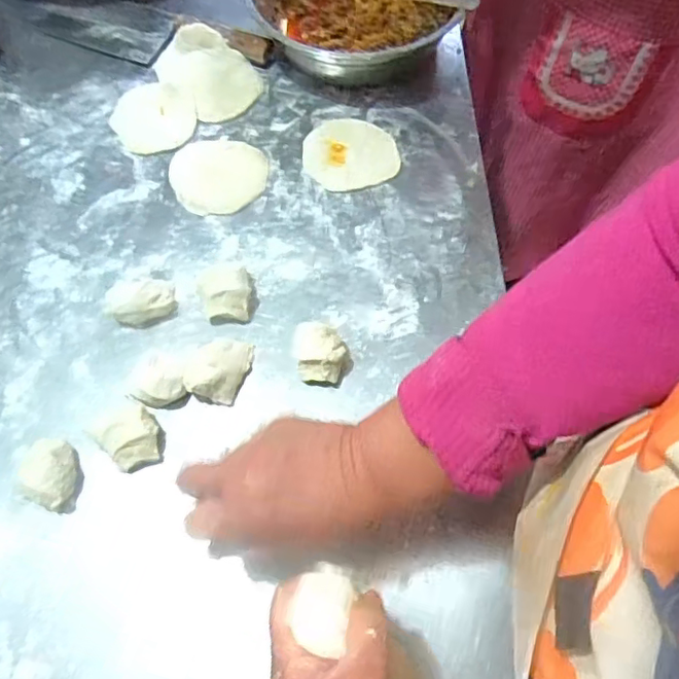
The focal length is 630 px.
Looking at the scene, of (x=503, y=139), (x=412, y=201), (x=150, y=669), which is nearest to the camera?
(x=150, y=669)

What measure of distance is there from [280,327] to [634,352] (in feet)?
1.126

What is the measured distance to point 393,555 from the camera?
1.602 ft

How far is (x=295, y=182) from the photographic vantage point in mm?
647

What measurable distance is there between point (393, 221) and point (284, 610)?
0.386 m

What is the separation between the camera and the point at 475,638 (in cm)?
46.7

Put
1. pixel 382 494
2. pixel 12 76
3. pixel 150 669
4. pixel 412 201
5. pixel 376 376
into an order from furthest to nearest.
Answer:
1. pixel 12 76
2. pixel 412 201
3. pixel 376 376
4. pixel 150 669
5. pixel 382 494

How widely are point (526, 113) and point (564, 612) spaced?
0.665 m

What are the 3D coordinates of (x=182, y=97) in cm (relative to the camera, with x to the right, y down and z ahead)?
(-17.4, -26.8, 69.7)

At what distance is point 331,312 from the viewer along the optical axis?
0.593 meters

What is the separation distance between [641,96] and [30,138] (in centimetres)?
68.4

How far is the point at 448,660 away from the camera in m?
0.463

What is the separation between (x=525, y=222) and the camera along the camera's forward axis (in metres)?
0.936

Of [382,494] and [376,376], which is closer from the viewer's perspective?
[382,494]

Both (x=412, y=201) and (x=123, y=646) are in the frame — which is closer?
(x=123, y=646)

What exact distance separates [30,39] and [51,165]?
7.64 inches

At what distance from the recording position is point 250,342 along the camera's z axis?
0.578 m

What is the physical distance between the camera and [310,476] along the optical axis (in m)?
0.393

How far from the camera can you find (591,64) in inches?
27.90

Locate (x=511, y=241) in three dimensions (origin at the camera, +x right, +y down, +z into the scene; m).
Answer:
(0.265, -0.151, 0.968)

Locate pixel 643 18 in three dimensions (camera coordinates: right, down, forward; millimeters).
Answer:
(318, -336, 657)

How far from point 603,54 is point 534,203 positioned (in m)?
0.240
